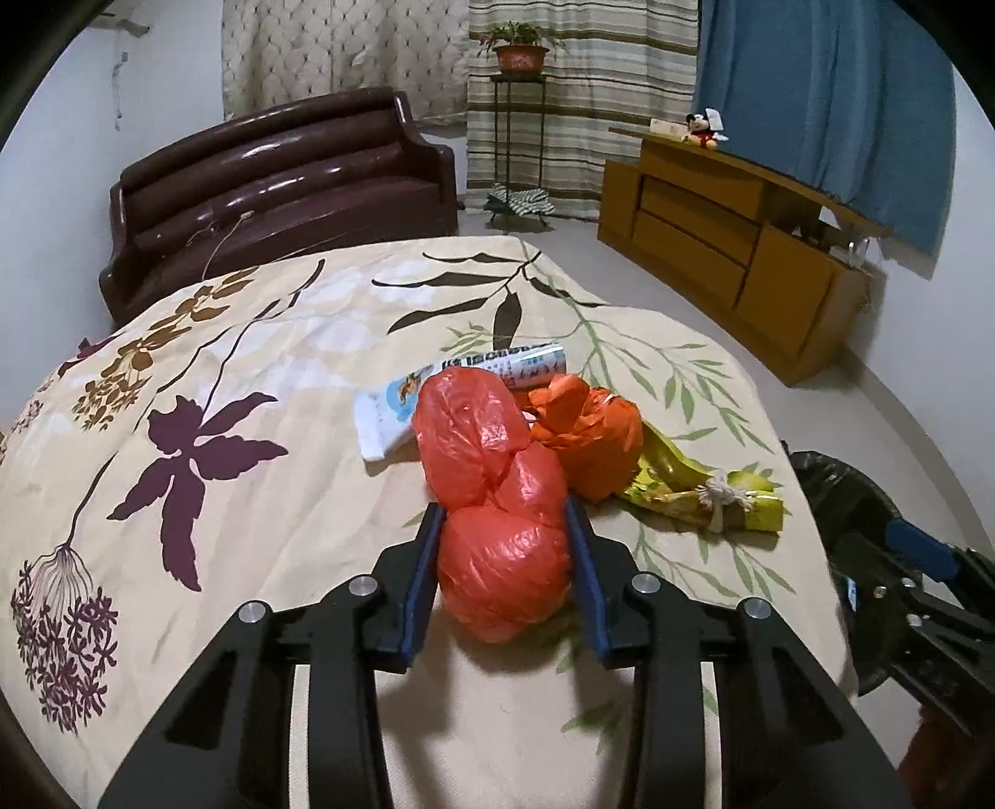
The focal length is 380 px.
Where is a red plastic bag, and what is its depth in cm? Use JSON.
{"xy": [498, 498], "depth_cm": 10.9}
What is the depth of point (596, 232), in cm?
206.4
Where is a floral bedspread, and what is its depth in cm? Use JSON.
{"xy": [249, 386], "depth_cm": 19.6}
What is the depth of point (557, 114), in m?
1.686
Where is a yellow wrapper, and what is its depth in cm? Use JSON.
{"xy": [703, 492], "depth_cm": 12.8}
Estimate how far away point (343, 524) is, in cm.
14.0
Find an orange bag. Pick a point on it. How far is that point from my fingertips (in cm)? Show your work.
Where the fingertips would meet: pixel (502, 518), depth ≈ 13.1 cm
Orange bag: pixel (591, 430), depth ≈ 13.1 cm
Forward = object depth − fingertip depth = 13.1 − 13.1 = 0.0 cm
Right of the fingertips ≈ 3.1 cm
Down from the fingertips ≈ -3.1 cm
Total distance = √(forward² + right² + down²) = √(0.0² + 3.1² + (-3.1)²) = 4.4 cm
